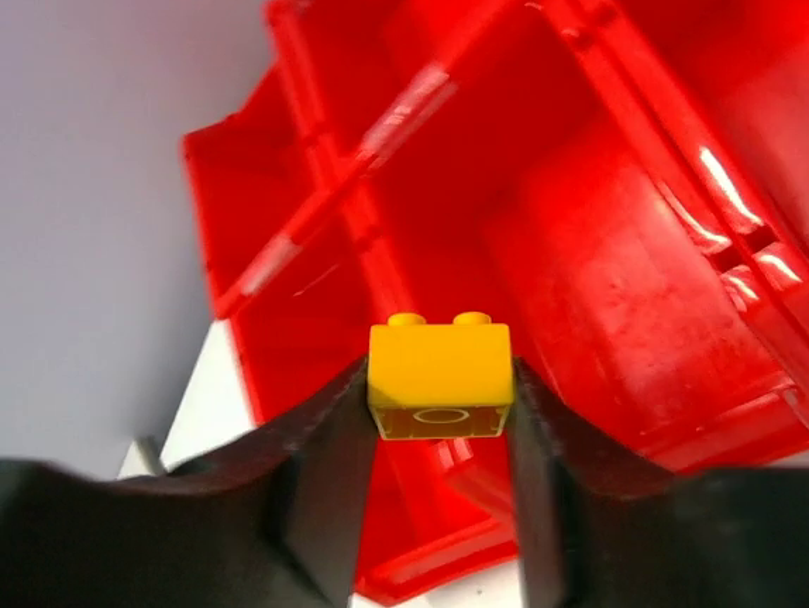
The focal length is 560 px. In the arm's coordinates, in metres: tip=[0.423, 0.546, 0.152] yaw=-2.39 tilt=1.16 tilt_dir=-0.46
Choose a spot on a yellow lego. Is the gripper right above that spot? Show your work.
Yellow lego: at (440, 381)
Going straight down, the gripper lands at: (629, 375)
Gap right in the image ≈ 0.014 m (as if seen from straight overhead; perspective puts the point's pixel left of the landing spot)
Gap up in the image ≈ -0.004 m
Image right, in the arm's axes = (cos(yaw), sin(yaw)) = (cos(-2.39), sin(-2.39)) = (-0.731, -0.683)
Image up, in the arm's axes = (-sin(yaw), cos(yaw)) = (0.683, -0.731)
Move = gap right × image right + gap up × image up = 0.014 × (-0.731, -0.683) + (-0.004) × (0.683, -0.731) = (-0.013, -0.007) m
Goal = tip + move = (0.423, 0.546) + (-0.013, -0.007) = (0.410, 0.539) m
Distance to move = √((-0.013)² + (-0.007)²) = 0.015 m
Lined up (within 0.02 m)? 0.015 < 0.02, so yes
